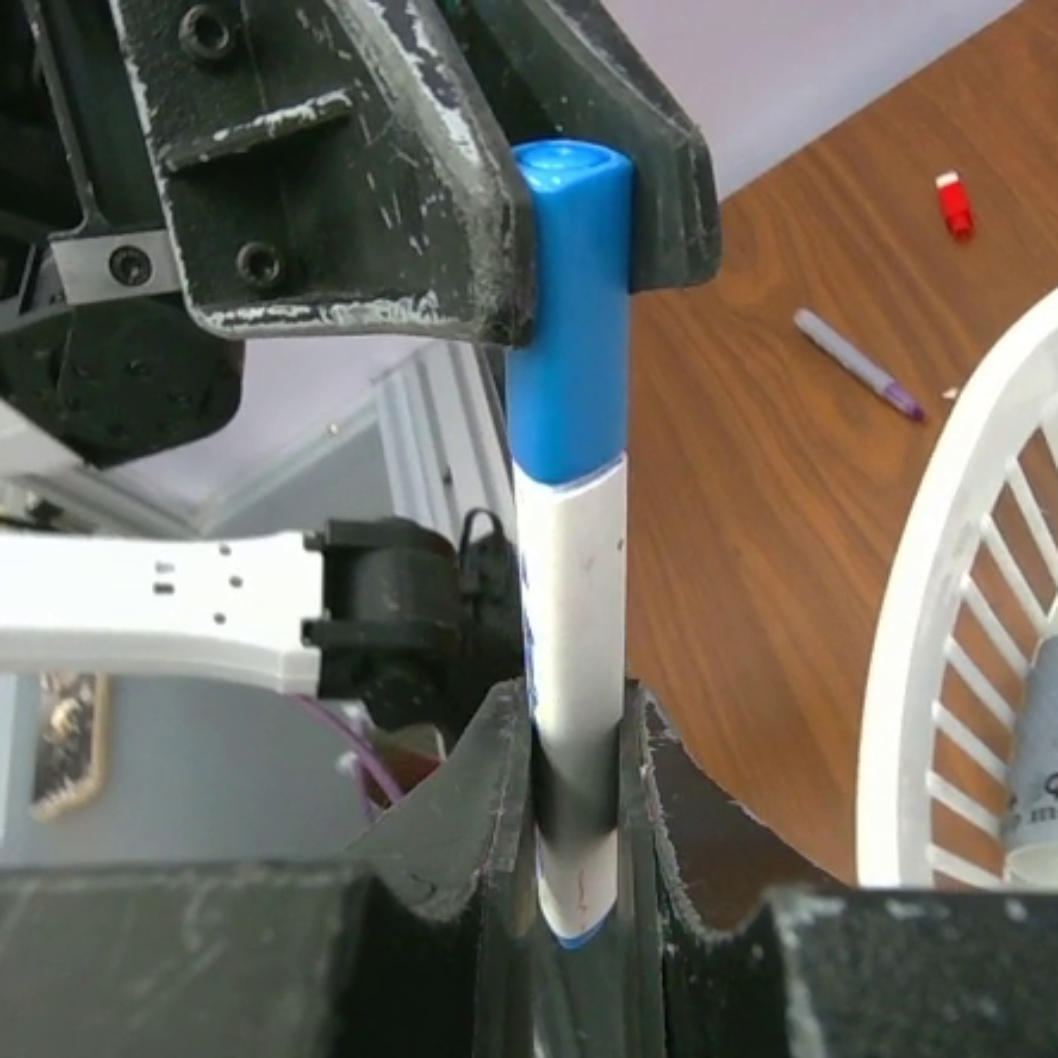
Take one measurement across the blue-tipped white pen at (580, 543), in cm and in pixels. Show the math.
Real size ≈ 1.2 cm
Edge pixels: (517, 542), (624, 544)
Size in the image = sqrt((624 - 517)^2 + (544 - 542)^2) = 107 px
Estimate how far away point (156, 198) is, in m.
0.133
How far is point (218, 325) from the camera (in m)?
0.125
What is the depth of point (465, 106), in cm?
8.0
